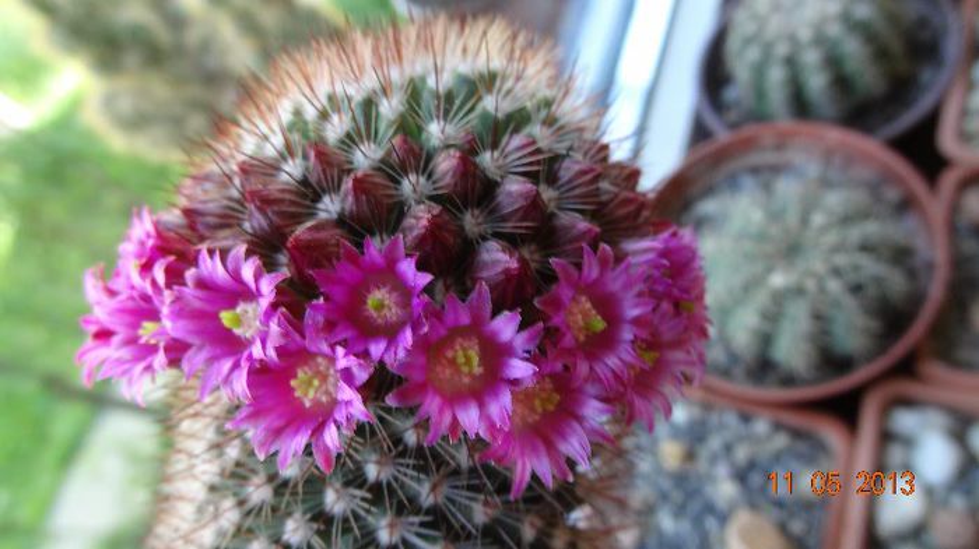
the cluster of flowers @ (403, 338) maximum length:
0.091 metres
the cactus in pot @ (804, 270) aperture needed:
0.057 metres
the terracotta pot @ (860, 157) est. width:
0.078 metres
